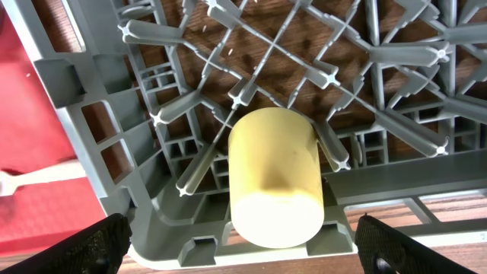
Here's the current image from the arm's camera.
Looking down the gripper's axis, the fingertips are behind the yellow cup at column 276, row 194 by 45mm.
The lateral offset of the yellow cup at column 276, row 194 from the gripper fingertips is 20mm right.
